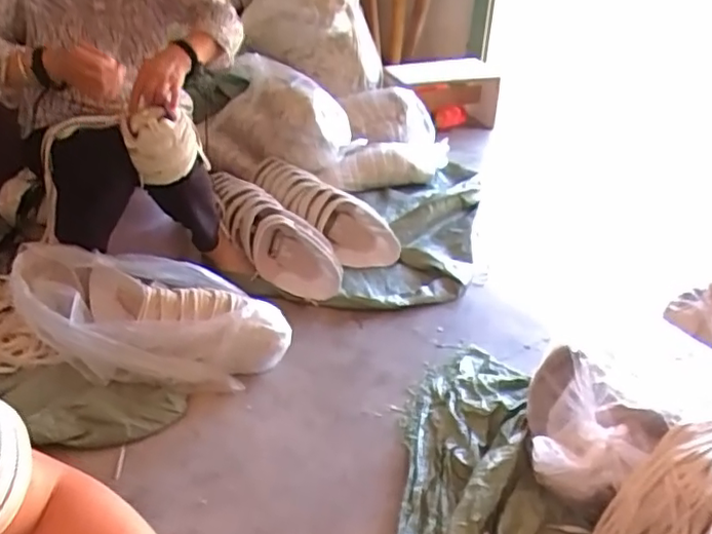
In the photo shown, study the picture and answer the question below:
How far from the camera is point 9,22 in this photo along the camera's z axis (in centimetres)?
103.5

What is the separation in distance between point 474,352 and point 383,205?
1.652 ft

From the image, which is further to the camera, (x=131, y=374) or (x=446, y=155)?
(x=446, y=155)

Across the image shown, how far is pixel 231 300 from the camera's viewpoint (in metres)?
1.144

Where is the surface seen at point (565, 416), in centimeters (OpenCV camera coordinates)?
(33.4, 23.8, 96.9)

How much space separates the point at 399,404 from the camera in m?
1.136

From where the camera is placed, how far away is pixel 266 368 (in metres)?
1.163

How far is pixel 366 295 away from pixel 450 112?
28.87 inches

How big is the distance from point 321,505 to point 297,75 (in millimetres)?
979

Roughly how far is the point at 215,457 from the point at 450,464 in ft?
1.308

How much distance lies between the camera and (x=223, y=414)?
111.7 centimetres

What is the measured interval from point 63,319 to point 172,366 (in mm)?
204

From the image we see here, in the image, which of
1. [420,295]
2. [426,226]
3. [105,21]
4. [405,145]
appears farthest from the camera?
[405,145]

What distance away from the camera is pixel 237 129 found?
1.659 m

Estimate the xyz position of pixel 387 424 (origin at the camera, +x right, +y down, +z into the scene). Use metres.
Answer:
(0.057, 0.286, 1.104)

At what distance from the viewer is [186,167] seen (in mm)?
1121

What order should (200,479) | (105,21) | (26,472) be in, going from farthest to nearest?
(105,21)
(200,479)
(26,472)

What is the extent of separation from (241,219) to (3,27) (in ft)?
1.875

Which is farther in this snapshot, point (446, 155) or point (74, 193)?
point (446, 155)

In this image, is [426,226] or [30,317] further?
[426,226]

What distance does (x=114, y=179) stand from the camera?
1.127 meters

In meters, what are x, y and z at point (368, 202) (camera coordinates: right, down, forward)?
(0.033, -0.167, 1.581)

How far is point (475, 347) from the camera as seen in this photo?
1257mm
